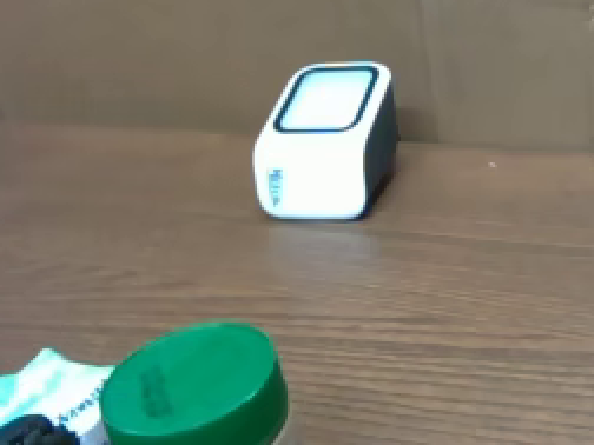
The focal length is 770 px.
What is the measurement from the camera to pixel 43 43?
37.98 inches

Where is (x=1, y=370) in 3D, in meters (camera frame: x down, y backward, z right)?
(0.086, -0.500, -0.167)

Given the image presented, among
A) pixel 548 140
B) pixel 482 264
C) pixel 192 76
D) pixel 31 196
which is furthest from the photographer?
pixel 192 76

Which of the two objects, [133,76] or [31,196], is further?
[133,76]

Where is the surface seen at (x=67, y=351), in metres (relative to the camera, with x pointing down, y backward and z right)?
(0.076, -0.503, -0.132)

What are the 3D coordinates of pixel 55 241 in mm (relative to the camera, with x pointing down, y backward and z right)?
(13, -657, -182)

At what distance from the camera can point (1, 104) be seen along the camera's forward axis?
3.516ft

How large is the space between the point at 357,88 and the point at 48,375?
1.072 ft

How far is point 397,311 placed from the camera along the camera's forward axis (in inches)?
18.26

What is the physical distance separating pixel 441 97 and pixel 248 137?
0.706 feet

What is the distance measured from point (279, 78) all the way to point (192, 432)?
540mm

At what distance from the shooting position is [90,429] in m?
0.341

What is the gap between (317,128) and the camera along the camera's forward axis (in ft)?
1.929

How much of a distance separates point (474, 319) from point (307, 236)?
17.3 centimetres

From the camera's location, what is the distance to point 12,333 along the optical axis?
0.538 m

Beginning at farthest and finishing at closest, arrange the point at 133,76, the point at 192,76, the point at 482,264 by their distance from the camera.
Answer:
the point at 133,76 > the point at 192,76 > the point at 482,264

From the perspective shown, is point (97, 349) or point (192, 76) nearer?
point (97, 349)

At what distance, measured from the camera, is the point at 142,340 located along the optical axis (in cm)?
49.7

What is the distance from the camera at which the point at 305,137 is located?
58.3 cm

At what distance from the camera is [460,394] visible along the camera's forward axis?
383 millimetres

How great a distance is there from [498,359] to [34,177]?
0.553 m

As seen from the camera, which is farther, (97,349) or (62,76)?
(62,76)

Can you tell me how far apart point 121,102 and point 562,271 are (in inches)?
24.26
